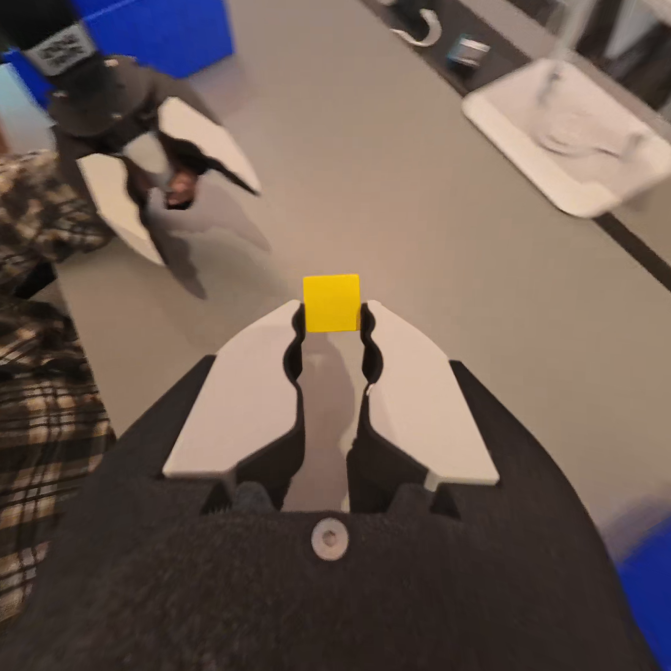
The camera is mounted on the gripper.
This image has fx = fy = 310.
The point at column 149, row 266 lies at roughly 37.2 centimeters from the camera.
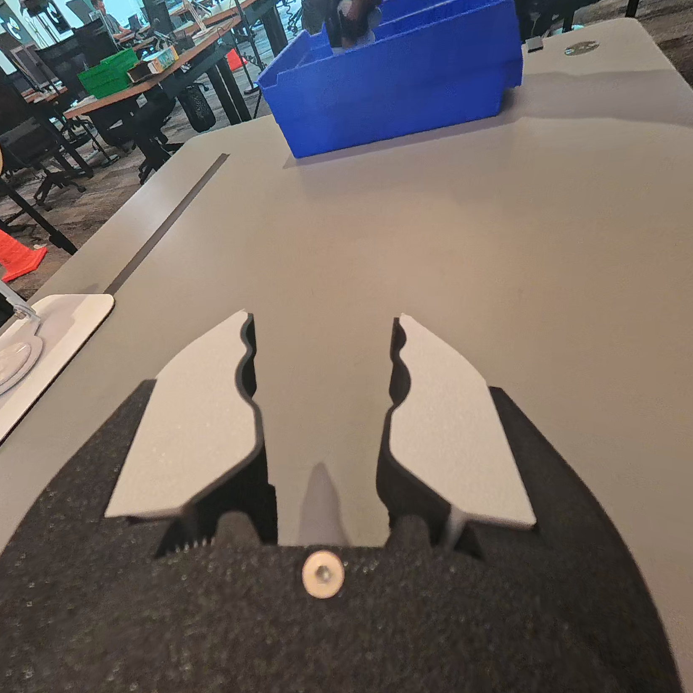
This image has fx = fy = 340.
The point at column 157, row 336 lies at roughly 32.0 centimeters from the camera.
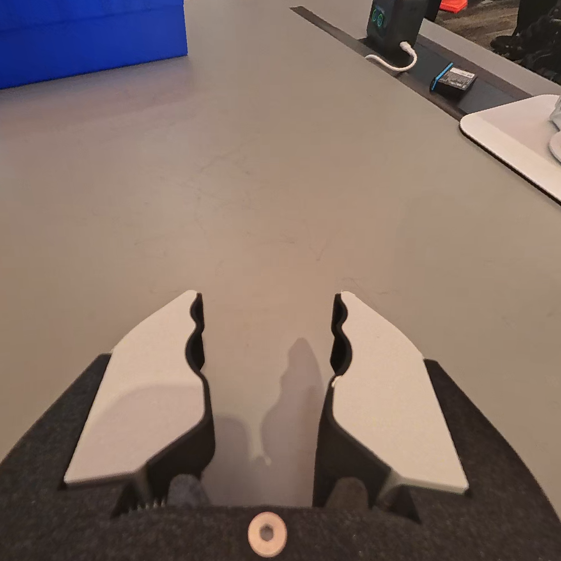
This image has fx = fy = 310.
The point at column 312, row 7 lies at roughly 59.6 centimeters from the camera.
